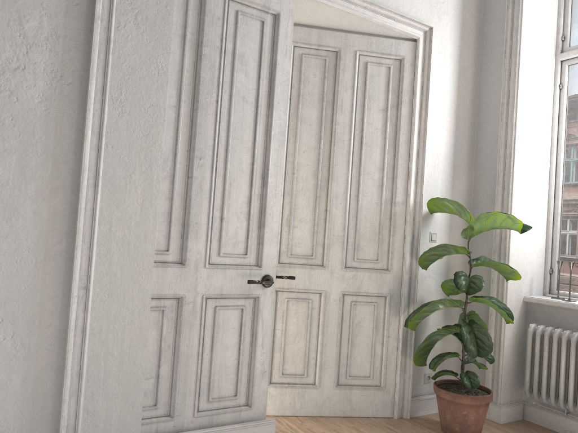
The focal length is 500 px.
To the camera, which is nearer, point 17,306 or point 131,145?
point 17,306

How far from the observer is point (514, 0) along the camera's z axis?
153 inches

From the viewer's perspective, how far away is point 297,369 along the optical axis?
11.8ft

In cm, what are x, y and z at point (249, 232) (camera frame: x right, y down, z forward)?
(-24, 7, 306)

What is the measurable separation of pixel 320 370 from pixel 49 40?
2657mm

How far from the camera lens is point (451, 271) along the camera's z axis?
3965mm

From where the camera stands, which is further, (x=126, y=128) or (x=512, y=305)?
(x=512, y=305)

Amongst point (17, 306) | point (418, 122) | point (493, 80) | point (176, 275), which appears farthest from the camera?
point (493, 80)

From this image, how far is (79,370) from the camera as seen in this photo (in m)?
2.51

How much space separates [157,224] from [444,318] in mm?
2389

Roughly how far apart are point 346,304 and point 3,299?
2.21m

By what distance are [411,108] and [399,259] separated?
1.13 m

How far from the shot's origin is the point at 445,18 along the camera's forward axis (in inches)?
154

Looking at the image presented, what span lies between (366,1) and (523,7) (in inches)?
52.6

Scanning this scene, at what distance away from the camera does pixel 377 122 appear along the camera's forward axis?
3.72 meters

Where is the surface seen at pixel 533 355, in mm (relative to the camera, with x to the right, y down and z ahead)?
(1804, 994, 3691)

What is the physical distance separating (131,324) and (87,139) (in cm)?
98

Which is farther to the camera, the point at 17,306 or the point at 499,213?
the point at 499,213

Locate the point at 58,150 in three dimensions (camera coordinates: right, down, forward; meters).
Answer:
(-1.13, -0.34, 2.46)

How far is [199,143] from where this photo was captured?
287 centimetres

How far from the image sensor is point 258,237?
3.09 metres

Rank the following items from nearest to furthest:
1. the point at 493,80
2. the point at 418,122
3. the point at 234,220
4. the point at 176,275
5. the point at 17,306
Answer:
the point at 17,306 < the point at 176,275 < the point at 234,220 < the point at 418,122 < the point at 493,80

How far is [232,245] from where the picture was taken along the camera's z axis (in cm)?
301
